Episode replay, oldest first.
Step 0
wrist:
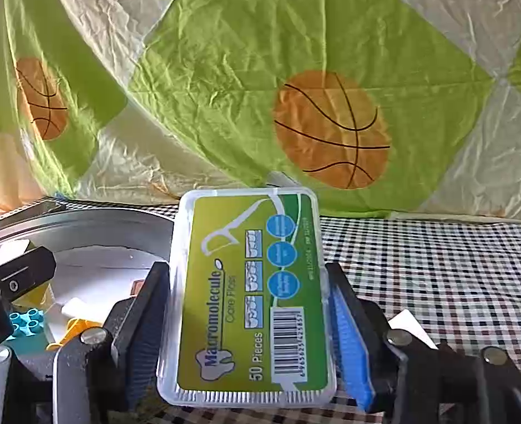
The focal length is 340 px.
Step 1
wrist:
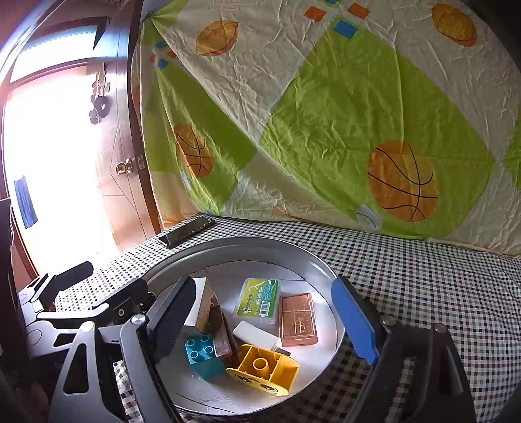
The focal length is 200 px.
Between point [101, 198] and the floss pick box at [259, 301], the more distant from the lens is point [101, 198].
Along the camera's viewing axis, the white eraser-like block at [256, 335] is 18 cm out.
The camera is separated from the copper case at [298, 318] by 21 cm.
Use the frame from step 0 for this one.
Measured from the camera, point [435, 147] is 40 cm away.
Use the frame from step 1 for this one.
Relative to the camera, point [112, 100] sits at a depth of 55 cm.
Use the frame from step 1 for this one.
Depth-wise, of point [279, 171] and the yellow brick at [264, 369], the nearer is the yellow brick at [264, 369].
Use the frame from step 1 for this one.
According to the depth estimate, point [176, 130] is 49 cm from the camera.
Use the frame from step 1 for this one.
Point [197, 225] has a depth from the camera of 53 cm.
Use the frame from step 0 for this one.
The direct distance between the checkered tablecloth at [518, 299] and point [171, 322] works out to 33 cm.
